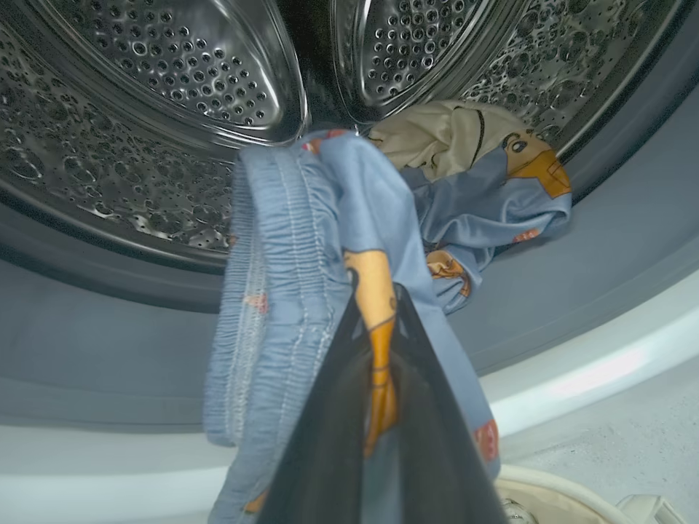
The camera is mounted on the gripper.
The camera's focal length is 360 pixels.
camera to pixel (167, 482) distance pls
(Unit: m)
0.226 m

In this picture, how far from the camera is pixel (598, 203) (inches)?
6.4 in

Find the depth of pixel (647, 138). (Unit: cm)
14.0 cm

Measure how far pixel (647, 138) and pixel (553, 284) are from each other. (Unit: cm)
7.8 cm

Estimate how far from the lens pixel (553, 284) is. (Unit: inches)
6.8 in

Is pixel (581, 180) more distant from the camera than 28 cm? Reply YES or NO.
NO

